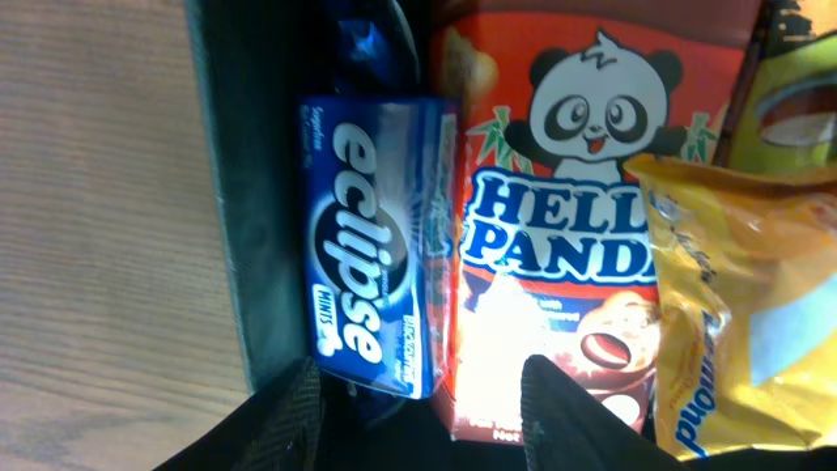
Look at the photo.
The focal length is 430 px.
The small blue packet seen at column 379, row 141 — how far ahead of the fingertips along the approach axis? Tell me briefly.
Approximately 2.2 centimeters.
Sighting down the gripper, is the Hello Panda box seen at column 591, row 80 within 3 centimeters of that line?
no
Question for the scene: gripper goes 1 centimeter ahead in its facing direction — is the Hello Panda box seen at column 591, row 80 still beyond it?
yes
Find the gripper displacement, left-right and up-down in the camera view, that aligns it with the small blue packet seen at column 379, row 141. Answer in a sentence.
Adjust 0.8 centimeters left and 5.0 centimeters up.
